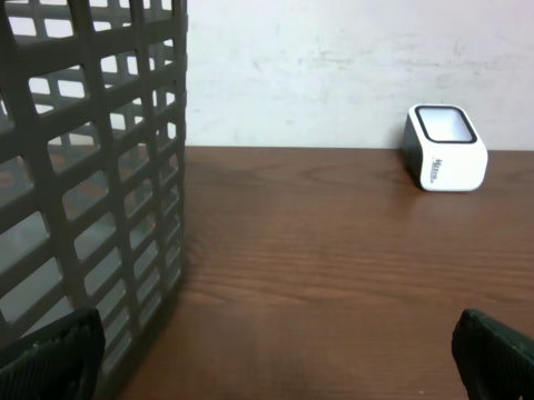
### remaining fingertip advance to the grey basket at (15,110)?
About 44 mm.

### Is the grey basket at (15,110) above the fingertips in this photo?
Yes.

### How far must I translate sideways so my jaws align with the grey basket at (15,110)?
82 mm to the left.

